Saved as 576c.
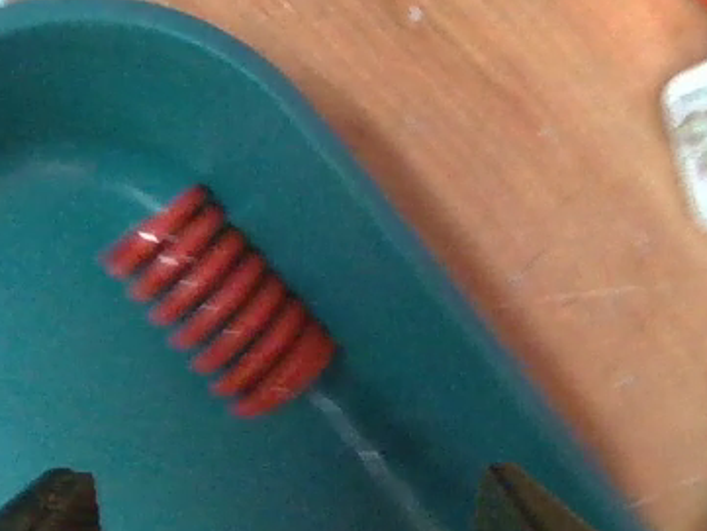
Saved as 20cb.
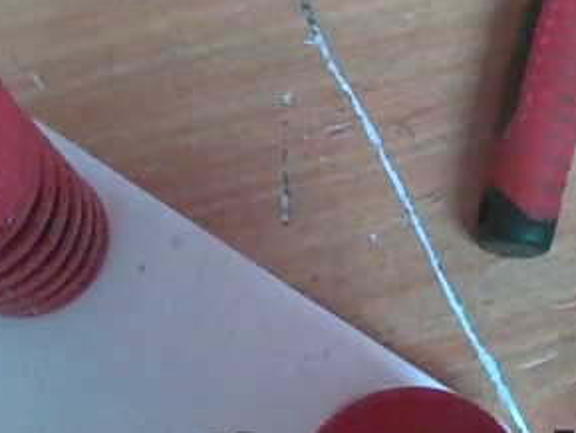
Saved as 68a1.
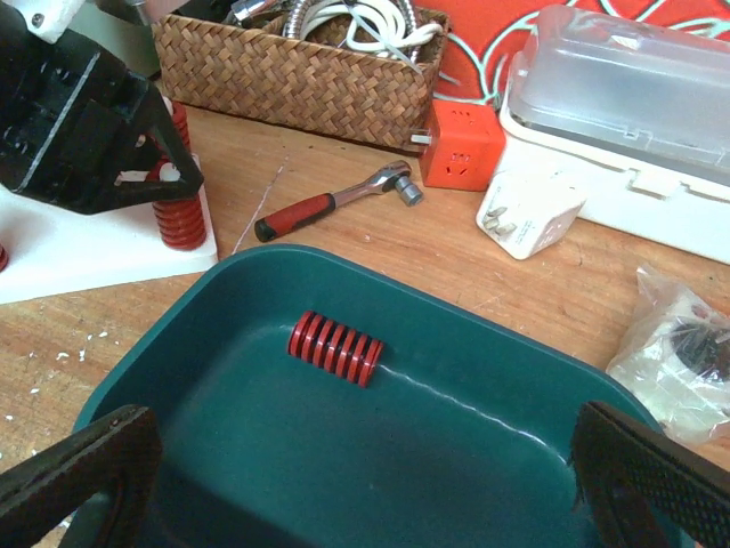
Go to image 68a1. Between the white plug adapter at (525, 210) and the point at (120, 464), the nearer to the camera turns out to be the point at (120, 464).
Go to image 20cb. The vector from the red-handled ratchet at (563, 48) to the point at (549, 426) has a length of 0.080 meters.
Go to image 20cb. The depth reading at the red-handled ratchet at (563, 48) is 0.157 meters.
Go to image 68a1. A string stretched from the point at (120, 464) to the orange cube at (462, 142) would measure 0.352 meters.
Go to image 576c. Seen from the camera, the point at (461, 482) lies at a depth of 0.193 meters.
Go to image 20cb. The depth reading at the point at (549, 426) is 0.159 meters.
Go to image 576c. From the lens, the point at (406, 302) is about 0.159 meters away.
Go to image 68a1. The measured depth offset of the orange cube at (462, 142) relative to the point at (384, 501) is 0.147 meters.
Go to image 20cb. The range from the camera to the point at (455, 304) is 0.165 meters.
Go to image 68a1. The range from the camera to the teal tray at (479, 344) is 0.239 meters.
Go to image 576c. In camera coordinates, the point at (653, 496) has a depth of 0.253 meters.
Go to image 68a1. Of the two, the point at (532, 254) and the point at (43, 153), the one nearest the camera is the point at (43, 153).
